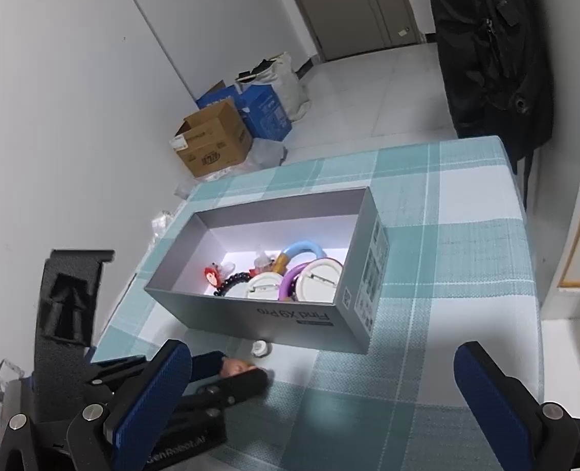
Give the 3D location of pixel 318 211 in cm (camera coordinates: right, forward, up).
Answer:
(2.2, 24.4, 1.9)

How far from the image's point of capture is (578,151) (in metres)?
0.25

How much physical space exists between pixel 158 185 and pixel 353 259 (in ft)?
3.94

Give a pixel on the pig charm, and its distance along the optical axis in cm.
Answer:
[234, 364], 20.6 cm

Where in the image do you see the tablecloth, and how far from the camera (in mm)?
(444, 254), 214 mm

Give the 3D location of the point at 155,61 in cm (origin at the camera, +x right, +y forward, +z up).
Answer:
(-60.7, 113.8, 76.0)

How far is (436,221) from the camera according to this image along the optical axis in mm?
240

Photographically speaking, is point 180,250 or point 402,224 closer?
point 402,224

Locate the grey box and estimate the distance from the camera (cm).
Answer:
(265, 316), 19.1 cm

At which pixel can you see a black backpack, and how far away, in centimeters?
(485,24), 26.8 centimeters

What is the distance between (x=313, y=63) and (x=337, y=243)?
257.3 centimetres

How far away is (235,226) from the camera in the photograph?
29.9cm

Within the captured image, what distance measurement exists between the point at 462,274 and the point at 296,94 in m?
1.60

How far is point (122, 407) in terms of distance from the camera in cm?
6.6

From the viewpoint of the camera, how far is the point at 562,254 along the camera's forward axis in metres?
0.34

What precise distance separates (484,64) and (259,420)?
1.521 feet

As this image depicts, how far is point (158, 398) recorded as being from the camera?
0.08 m

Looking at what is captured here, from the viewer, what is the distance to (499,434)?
0.06 m

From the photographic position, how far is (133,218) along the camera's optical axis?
3.644ft

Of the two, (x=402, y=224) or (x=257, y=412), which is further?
(x=402, y=224)

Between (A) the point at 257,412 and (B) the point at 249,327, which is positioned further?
(B) the point at 249,327
